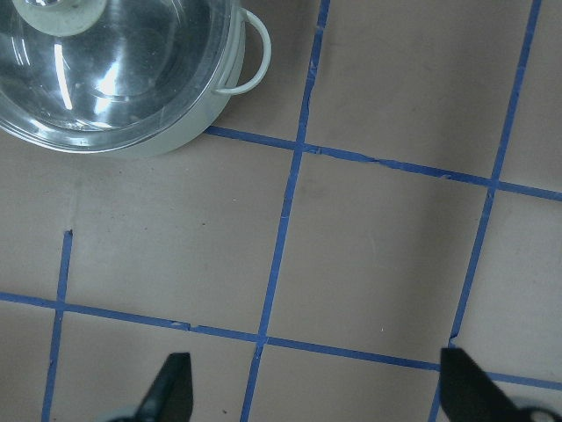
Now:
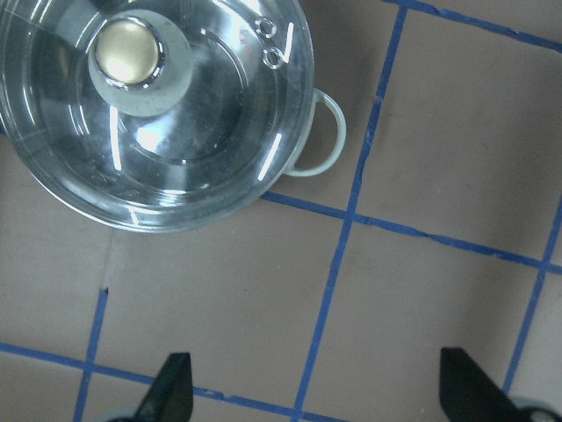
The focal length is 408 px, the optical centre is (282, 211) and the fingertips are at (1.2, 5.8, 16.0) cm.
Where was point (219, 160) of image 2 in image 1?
[162, 93]
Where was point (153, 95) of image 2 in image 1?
[72, 14]
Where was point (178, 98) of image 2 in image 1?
[96, 15]
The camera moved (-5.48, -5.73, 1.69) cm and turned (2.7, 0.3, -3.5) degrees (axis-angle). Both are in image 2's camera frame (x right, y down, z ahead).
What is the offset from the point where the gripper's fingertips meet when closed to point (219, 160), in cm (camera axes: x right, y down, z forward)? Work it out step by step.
Match in image 1: (162, 93)
Lens distortion: small
Without the rotation = (162, 93) rotated by (-2.7, -0.3, 3.5) degrees = (168, 106)
Parallax in y = 106 - 160 = -54 px
Pixels from centre = 106 - 211 = -105 px
Depth = (focal length * move down - pixels from centre * move ahead) / parallax = (408 * (-5.73) - (-105) * 1.69) / (-54) = (-2337.84 - (-177.45)) / (-54) = -2160.39 / (-54) = 40.0 cm
Right of the camera = (x - centre x) * depth / focal length = (219 - 282) * 40.0 / 408 = -6.2 cm
Down from the camera = (y - centre y) * depth / focal length = (160 - 211) * 40.0 / 408 = -5.0 cm
Offset = (right, down, depth) - fingertips = (-6.2, -5.0, 40.0) - (1.2, 5.8, 16.0) = (-7.4, -10.8, 24.0) cm
Would the fingertips close on that exact spot? no
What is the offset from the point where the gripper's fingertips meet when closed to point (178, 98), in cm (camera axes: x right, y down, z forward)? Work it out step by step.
Match in image 1: (96, 15)
Lens distortion: small
Without the rotation = (96, 15) rotated by (-2.7, -0.3, 3.5) degrees = (109, 27)
Parallax in y = 27 - 98 = -71 px
Pixels from centre = 27 - 211 = -184 px
Depth = (focal length * move down - pixels from centre * move ahead) / parallax = (408 * (-5.73) - (-184) * 1.69) / (-71) = (-2337.84 - (-310.96)) / (-71) = -2026.88 / (-71) = 28.5 cm
Right of the camera = (x - centre x) * depth / focal length = (178 - 282) * 28.5 / 408 = -7.3 cm
Down from the camera = (y - centre y) * depth / focal length = (98 - 211) * 28.5 / 408 = -7.9 cm
Offset = (right, down, depth) - fingertips = (-7.3, -7.9, 28.5) - (1.2, 5.8, 16.0) = (-8.5, -13.7, 12.5) cm
Would the fingertips close on that exact spot? no
